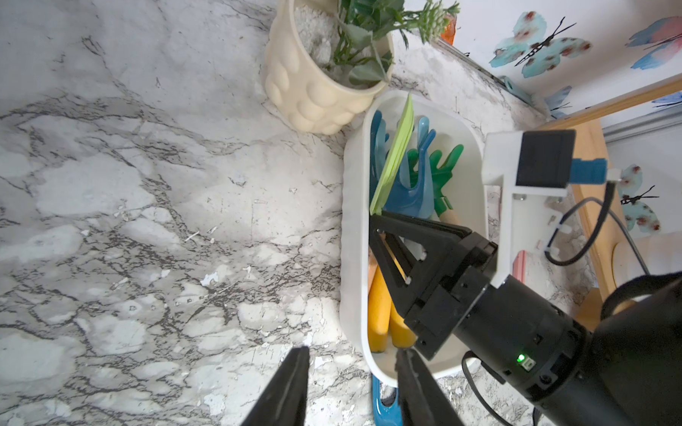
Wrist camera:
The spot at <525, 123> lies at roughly 476 mm from the camera.
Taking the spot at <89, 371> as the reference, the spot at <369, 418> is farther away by 88 mm.
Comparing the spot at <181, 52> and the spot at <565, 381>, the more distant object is the spot at <181, 52>.
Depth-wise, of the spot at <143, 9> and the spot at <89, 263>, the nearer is the spot at <89, 263>.
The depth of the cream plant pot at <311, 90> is 192 mm.
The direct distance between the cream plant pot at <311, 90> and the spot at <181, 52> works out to 116 mm.
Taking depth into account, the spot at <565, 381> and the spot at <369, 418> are 203 mm apart.
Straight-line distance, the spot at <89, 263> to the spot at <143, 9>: 181 mm.
